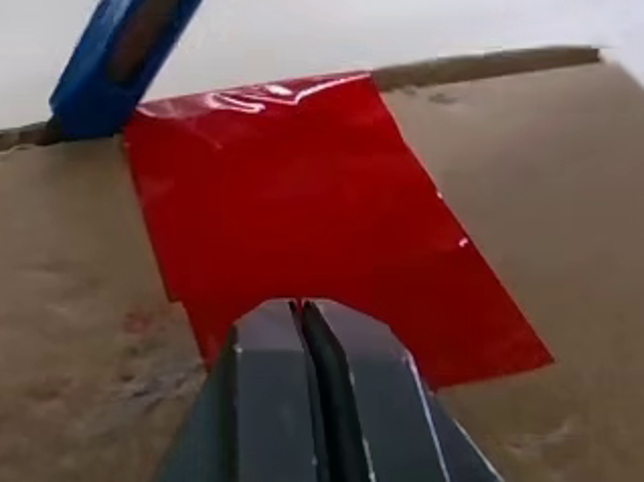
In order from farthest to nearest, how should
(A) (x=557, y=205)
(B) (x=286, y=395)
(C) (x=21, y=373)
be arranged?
(A) (x=557, y=205)
(C) (x=21, y=373)
(B) (x=286, y=395)

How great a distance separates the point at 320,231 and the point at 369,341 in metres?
0.049

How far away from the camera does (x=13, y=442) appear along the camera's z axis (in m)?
0.096

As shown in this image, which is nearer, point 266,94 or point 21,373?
point 21,373

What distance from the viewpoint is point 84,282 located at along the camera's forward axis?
115 mm

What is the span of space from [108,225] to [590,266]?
7.7 cm

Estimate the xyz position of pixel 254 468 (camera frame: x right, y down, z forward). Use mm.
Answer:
(-5, 18, 62)

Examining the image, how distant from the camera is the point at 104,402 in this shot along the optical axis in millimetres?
101

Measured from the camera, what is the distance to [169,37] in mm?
137

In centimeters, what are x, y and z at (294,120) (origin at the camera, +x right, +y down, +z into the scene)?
(-0.5, -2.2, 15.0)

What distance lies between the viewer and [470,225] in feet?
0.445

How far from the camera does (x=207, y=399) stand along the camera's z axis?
0.075 m

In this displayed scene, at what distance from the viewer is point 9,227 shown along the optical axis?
4.83 inches

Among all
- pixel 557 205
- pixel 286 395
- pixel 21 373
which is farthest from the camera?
pixel 557 205

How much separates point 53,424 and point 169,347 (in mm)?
19

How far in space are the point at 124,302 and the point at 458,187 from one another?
0.062m

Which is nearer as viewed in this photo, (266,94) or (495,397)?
(495,397)

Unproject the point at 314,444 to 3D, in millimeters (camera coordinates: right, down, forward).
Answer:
(-1, 17, 66)

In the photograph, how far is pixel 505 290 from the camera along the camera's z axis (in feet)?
0.412

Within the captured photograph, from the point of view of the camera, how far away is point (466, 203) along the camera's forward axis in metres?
0.139

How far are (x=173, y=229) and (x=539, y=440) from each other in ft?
0.204

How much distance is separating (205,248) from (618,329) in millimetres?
63

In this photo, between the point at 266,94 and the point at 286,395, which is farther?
the point at 266,94
